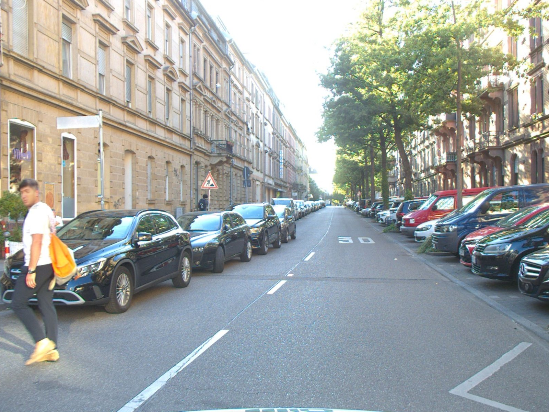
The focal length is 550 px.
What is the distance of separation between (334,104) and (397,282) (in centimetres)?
1813

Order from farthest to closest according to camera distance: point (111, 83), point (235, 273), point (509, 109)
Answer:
1. point (509, 109)
2. point (111, 83)
3. point (235, 273)

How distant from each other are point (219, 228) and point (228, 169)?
102 feet

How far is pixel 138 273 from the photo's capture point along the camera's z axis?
8.97 metres

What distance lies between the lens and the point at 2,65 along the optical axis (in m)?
15.0

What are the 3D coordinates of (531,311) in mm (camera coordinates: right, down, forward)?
(3779, 1478, 8267)

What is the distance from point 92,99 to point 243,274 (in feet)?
37.3

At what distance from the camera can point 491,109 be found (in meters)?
39.0

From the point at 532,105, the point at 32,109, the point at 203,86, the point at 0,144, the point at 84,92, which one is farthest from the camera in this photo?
the point at 203,86

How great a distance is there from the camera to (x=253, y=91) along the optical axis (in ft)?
201

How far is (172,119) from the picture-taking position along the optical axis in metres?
30.9

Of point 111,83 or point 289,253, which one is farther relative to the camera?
point 111,83

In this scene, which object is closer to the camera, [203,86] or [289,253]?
[289,253]

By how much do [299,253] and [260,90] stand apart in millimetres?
50400

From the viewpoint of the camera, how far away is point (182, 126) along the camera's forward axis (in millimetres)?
33199

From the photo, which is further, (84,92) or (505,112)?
(505,112)

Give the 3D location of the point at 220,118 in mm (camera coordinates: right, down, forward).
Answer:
(-4230, -6532, 43357)

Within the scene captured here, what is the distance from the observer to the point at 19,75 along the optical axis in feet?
52.3

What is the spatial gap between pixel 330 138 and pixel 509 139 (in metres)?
12.9

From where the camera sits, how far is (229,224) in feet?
49.4

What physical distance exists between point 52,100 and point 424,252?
12.8 metres

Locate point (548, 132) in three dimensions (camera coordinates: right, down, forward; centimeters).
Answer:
(1387, -354, 2846)

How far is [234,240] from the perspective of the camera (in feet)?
47.4
